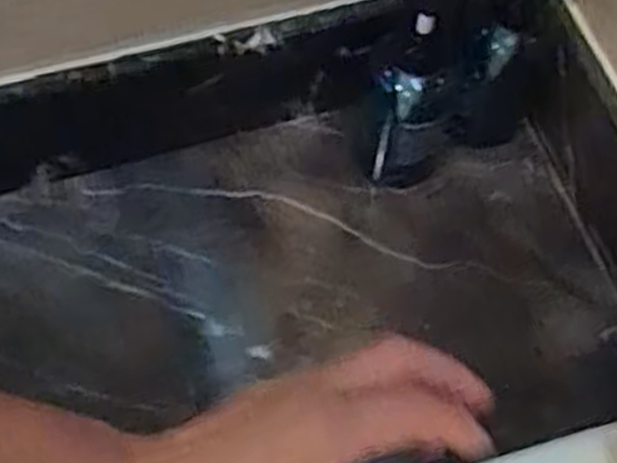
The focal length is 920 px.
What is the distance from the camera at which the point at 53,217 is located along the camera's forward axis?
63.9cm

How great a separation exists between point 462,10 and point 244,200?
196mm

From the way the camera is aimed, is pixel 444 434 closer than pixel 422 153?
Yes

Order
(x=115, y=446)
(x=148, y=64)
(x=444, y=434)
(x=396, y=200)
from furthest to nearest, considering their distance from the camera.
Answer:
(x=396, y=200) → (x=148, y=64) → (x=444, y=434) → (x=115, y=446)

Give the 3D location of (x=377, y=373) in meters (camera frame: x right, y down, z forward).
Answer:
(0.028, 0.057, 0.369)

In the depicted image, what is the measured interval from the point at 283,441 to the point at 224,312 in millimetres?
279

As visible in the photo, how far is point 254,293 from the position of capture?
0.620 metres

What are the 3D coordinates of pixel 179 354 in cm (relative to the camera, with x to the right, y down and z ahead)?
(-8.4, 8.0, 60.0)

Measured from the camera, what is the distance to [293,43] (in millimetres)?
614

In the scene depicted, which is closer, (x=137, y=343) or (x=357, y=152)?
(x=137, y=343)

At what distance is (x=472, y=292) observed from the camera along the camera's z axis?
2.070 ft

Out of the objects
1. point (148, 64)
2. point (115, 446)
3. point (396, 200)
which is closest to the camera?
point (115, 446)

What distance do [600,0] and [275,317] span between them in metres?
0.293

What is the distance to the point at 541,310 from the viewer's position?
2.055 ft

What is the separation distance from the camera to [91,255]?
0.626 meters

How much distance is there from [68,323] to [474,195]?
0.969ft

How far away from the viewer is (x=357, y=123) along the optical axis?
0.681 m

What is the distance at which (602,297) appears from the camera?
62.7 centimetres

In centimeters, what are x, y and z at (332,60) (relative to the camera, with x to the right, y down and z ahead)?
(1.6, -11.8, 64.2)

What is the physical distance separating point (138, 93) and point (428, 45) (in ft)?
0.627

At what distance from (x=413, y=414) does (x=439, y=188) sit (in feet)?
1.047

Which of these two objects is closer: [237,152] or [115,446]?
[115,446]

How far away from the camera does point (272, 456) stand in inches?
13.25
